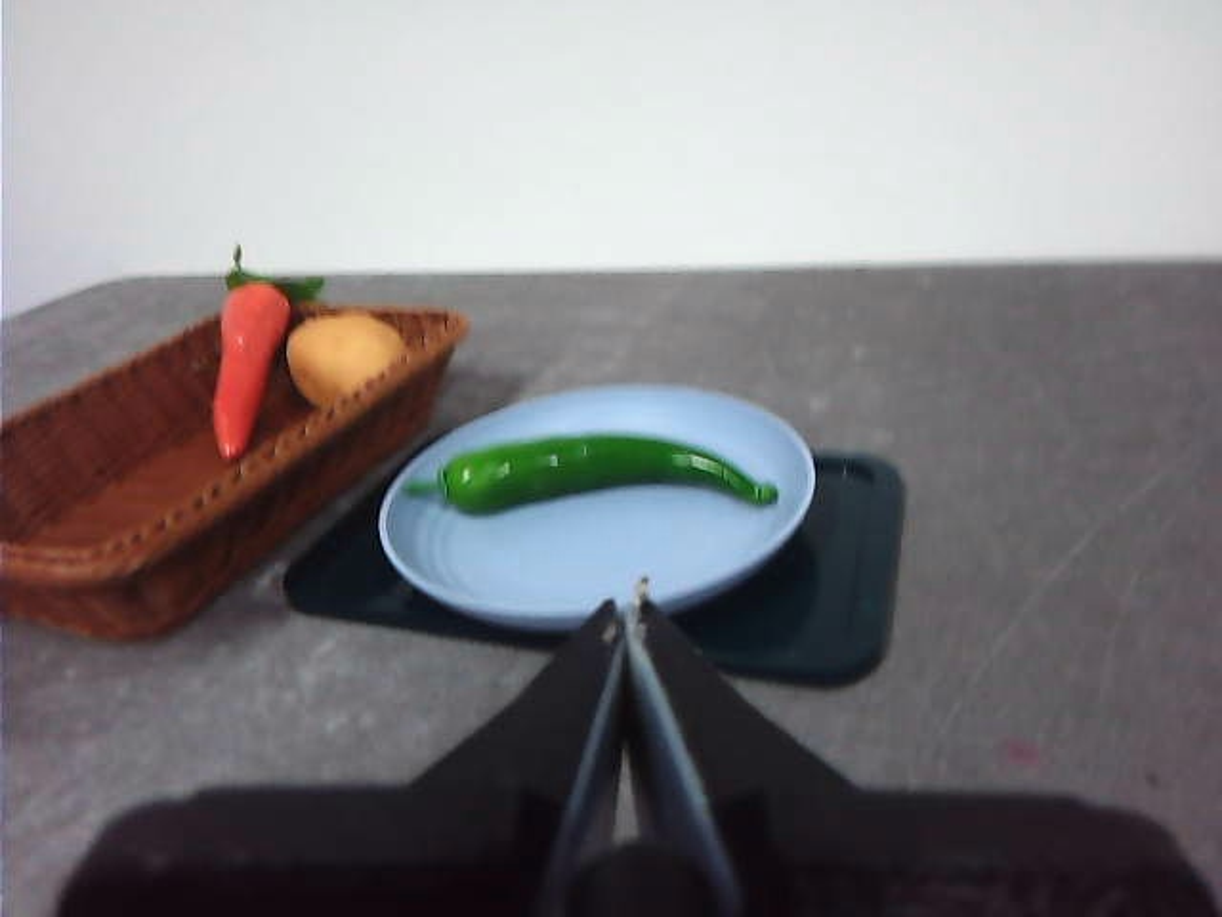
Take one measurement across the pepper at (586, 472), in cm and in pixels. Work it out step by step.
Physical size ≈ 14.5 cm
Edge pixels: (437, 476), (737, 468)
Size in the image = √((737 − 437)² + (476 − 468)²) = 300 px
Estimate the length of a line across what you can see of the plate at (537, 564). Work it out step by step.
Physical size ≈ 19.2 cm
Edge pixels: (380, 541), (812, 469)
Size in the image = √((812 − 380)² + (541 − 469)²) = 438 px
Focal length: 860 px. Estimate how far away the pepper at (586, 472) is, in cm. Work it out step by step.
Distance from the camera = focal length × physical size ÷ size in the image = 860 × 14.5 ÷ 300 = 41.6 cm
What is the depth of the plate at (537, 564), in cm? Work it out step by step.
Distance from the camera = focal length × physical size ÷ size in the image = 860 × 19.2 ÷ 438 = 37.7 cm
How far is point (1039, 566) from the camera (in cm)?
35.9
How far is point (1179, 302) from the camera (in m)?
0.580
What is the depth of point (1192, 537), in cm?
36.4
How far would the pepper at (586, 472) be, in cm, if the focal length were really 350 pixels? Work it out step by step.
Distance from the camera = focal length × physical size ÷ size in the image = 350 × 14.5 ÷ 300 = 16.9 cm
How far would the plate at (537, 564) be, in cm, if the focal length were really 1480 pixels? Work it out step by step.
Distance from the camera = focal length × physical size ÷ size in the image = 1480 × 19.2 ÷ 438 = 64.9 cm
